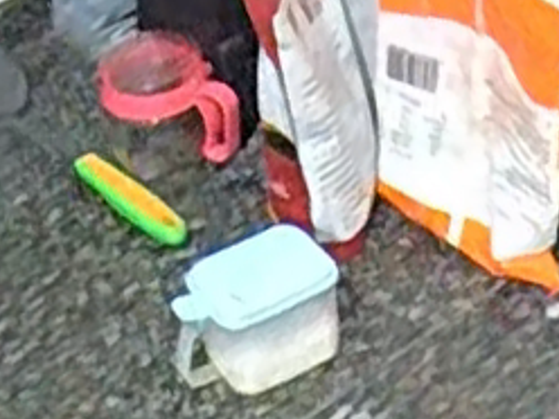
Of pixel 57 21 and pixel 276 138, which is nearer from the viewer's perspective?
pixel 276 138

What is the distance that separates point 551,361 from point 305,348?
15.4 centimetres

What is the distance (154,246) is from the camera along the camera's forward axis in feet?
3.16

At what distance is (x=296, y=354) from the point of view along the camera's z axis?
0.83 m

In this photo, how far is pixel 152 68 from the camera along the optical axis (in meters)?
0.96

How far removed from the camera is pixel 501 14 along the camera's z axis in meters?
0.76

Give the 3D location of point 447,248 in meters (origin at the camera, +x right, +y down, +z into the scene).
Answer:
(0.116, 0.027, 0.902)

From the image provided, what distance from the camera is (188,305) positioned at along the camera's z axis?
81.8 cm

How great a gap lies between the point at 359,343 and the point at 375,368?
0.02 metres

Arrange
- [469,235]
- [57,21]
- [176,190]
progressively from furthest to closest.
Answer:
[57,21]
[176,190]
[469,235]

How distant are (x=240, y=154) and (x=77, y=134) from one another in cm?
17.0

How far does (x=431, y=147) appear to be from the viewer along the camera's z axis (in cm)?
87.4

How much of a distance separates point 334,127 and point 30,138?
1.131ft

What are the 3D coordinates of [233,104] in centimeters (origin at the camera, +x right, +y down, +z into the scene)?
(-3.3, -7.5, 93.1)

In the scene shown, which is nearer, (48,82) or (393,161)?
(393,161)

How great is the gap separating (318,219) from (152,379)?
155 mm

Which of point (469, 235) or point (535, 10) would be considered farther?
point (469, 235)

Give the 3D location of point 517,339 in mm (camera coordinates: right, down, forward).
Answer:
(152, 83, 839)

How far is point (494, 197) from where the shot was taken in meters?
0.85

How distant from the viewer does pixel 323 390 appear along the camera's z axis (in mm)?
832

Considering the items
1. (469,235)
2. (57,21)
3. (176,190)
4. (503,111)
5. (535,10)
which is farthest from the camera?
(57,21)

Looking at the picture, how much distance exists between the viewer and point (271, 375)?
83.5 centimetres

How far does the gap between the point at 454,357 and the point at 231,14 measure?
28.6 cm
